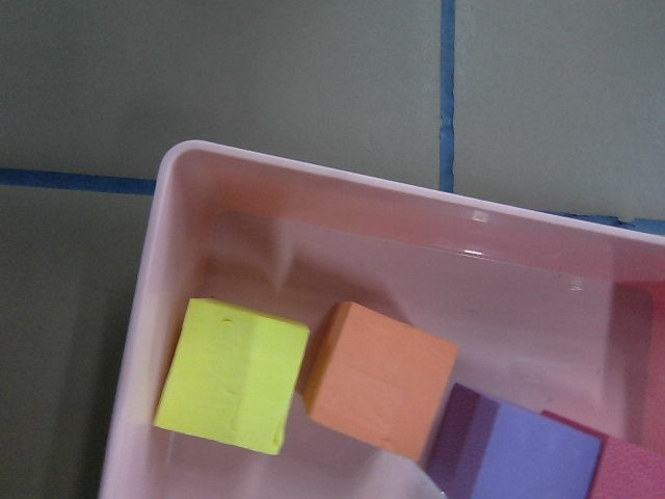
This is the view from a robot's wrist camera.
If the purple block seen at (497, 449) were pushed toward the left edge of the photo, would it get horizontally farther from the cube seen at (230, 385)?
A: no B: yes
A
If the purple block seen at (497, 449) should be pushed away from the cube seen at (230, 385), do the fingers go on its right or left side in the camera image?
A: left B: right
A
